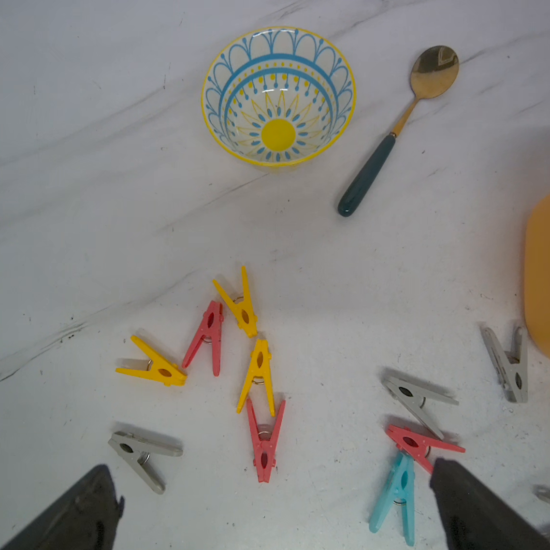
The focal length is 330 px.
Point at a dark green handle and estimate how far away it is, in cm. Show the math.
Location: (368, 174)
Edges: (341, 215), (393, 134)
Apparent span = sqrt((393 - 341)^2 + (215 - 134)^2) = 96 px
Real span ≈ 8.5 cm
Depth = focal length * real span / apparent span = 330 * 8.5 / 96 = 29.2 cm
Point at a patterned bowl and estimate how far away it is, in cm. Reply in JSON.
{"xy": [277, 89], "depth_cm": 29.5}
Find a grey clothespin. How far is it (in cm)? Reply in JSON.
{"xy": [136, 450], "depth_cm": 24.4}
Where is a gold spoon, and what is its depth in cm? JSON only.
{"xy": [435, 69], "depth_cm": 29.7}
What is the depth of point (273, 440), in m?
0.241
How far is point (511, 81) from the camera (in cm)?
30.8
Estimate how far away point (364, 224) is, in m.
0.284
